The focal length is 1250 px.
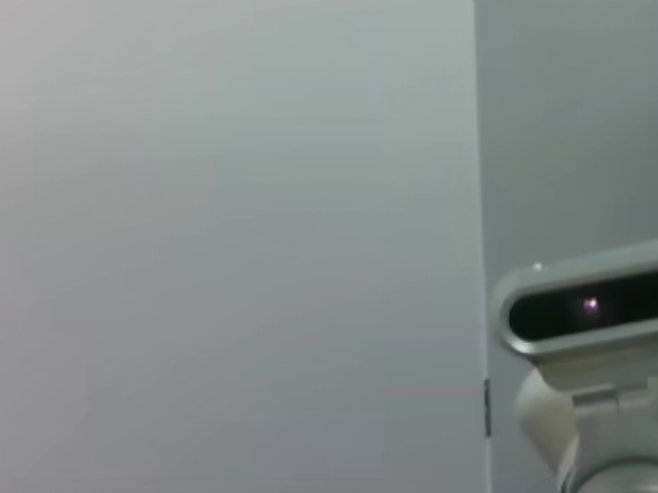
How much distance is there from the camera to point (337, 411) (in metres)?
0.926

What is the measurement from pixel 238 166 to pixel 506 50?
214mm

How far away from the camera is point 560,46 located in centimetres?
92.1

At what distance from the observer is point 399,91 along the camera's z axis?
2.972 feet

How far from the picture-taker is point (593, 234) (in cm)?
94.1

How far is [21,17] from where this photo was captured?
0.916 metres

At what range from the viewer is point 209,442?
36.78 inches

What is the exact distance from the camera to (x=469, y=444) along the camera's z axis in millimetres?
924

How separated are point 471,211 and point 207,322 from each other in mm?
209

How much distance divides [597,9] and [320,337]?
319mm

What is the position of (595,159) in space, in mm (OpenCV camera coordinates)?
(200, -65, 938)

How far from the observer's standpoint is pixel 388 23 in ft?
2.961

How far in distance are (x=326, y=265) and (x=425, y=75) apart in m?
0.156

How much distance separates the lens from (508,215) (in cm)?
92.1

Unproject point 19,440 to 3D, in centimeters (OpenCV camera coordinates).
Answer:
(-22.6, 14.1, 94.3)

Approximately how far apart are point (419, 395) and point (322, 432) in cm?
7.6

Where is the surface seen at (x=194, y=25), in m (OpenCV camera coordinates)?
(-0.098, -0.161, 0.909)

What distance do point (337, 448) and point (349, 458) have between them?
0.039 ft
